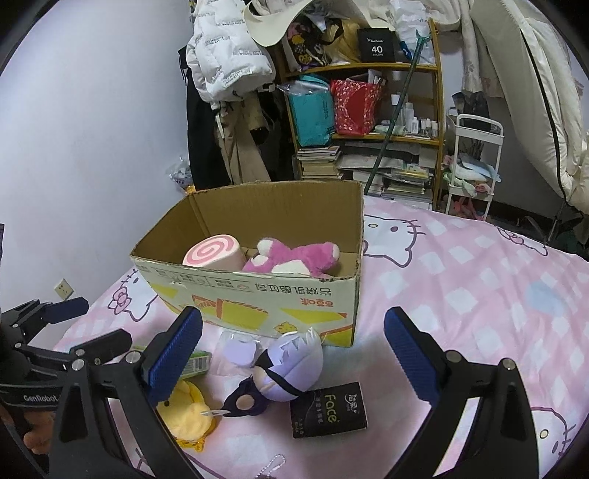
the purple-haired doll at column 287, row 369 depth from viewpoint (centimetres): 14.8
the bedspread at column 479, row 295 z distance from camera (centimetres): 21.3
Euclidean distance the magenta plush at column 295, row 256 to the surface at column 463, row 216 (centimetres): 98.2
